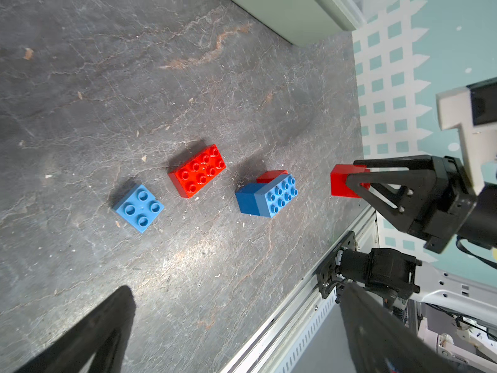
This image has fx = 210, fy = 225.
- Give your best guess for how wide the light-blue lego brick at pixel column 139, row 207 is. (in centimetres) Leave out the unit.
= 3
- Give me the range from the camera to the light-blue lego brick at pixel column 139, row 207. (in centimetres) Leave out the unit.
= 20
